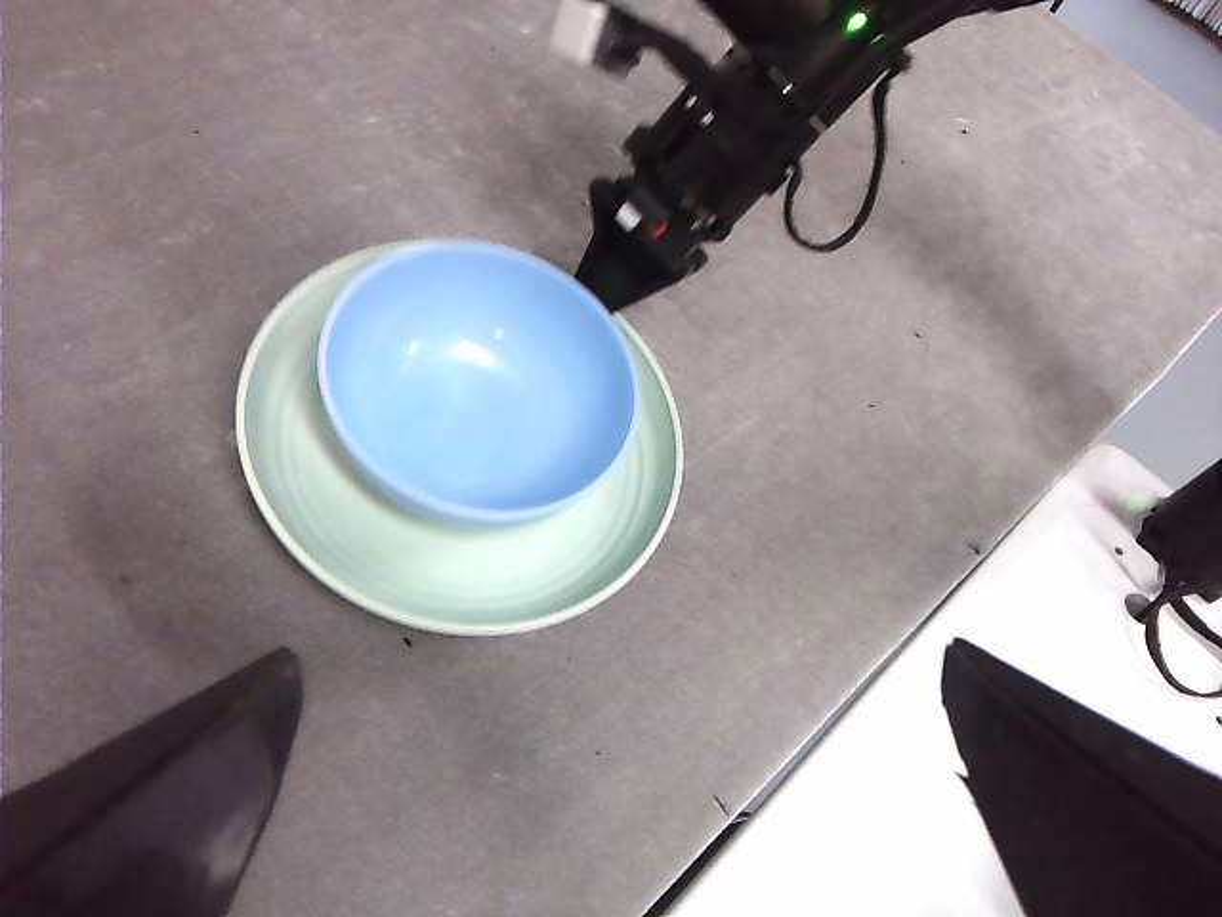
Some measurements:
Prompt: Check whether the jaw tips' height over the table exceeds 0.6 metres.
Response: No

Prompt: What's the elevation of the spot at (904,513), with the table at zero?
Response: Its height is 0.000 metres.

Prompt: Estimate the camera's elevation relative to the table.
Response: It's 0.388 metres up.

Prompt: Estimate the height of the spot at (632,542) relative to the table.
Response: It's 0.023 metres up.

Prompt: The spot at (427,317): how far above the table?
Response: It's 0.054 metres up.

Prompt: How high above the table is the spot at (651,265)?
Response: Its height is 0.079 metres.

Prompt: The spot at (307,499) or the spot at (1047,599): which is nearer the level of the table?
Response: The spot at (1047,599) is lower.

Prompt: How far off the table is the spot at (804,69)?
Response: Its height is 0.190 metres.

